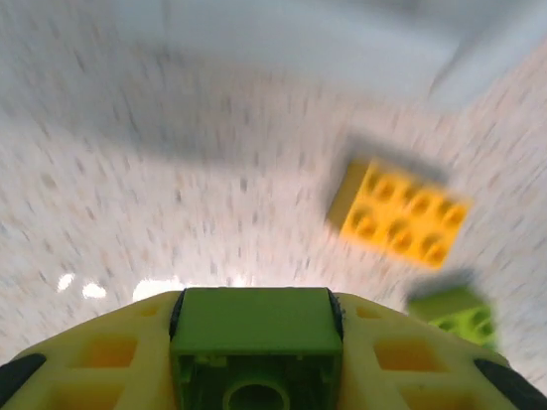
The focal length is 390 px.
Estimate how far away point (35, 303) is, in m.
0.163
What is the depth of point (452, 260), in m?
0.181
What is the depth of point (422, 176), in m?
0.172
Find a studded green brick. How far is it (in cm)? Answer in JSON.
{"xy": [458, 312], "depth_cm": 16.5}
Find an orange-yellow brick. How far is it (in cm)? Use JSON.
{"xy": [383, 207], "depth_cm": 15.2}
